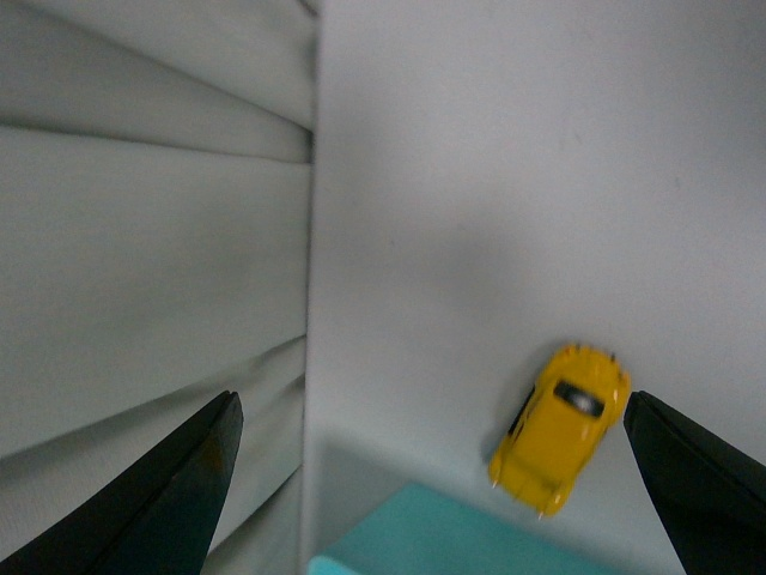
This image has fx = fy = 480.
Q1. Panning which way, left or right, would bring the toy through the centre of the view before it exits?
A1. right

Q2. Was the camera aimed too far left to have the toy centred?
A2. yes

